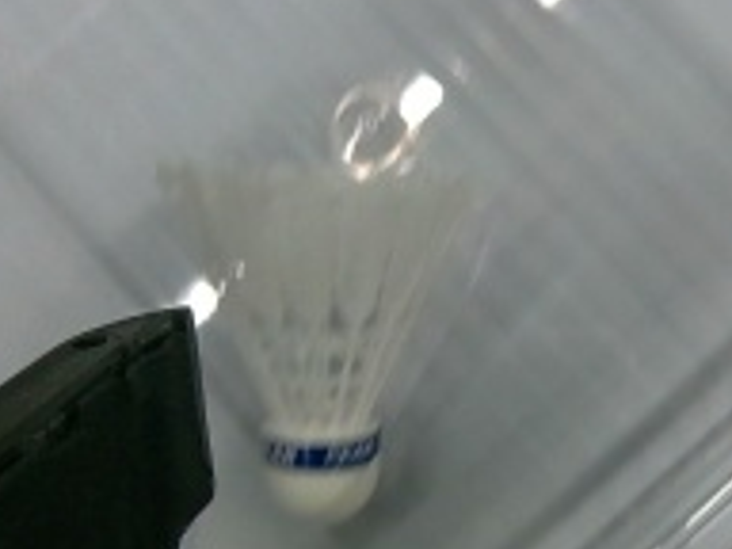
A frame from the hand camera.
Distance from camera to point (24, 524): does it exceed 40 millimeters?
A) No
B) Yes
B

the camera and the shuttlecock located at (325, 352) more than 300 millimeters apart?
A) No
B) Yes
A

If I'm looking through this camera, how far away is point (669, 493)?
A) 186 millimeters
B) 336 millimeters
A

